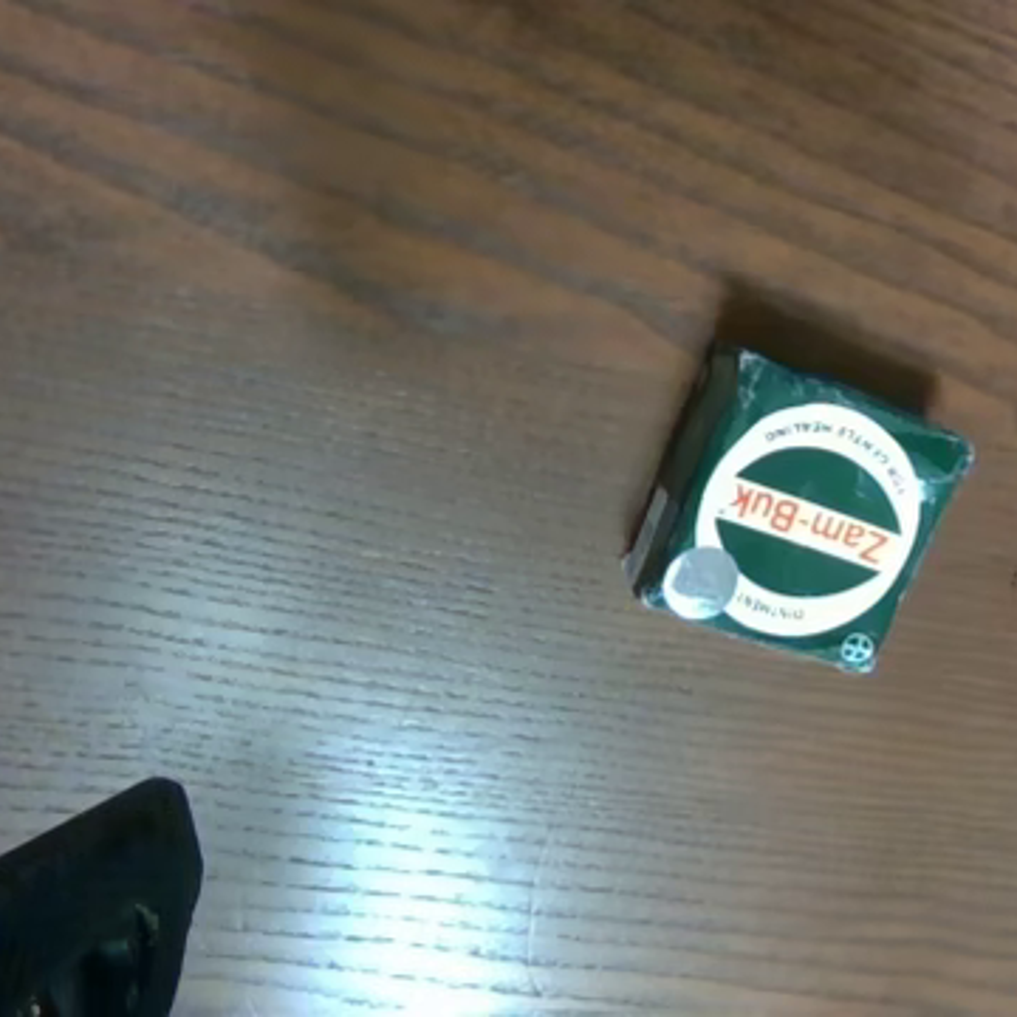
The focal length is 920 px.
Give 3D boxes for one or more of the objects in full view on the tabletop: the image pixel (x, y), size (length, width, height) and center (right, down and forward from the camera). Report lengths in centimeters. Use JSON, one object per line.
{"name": "green Zam-Buk box", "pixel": [786, 509], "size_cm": [6.4, 6.1, 2.7], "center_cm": [6.6, -0.1, 21.6]}

